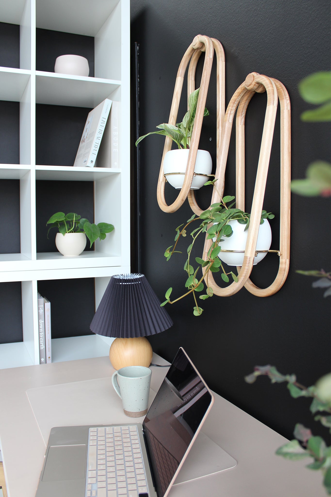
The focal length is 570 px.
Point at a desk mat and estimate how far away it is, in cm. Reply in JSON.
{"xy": [109, 412], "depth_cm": 160.6}
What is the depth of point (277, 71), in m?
1.448
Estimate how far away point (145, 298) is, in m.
1.843
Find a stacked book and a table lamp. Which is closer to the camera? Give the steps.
Stacked book: pixel (44, 329), depth ≈ 212.1 cm
Table lamp: pixel (129, 319), depth ≈ 181.3 cm
Comparison: 181.3 < 212.1
Closer: table lamp
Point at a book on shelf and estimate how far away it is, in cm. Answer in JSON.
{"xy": [41, 330], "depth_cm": 211.4}
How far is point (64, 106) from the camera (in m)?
2.479
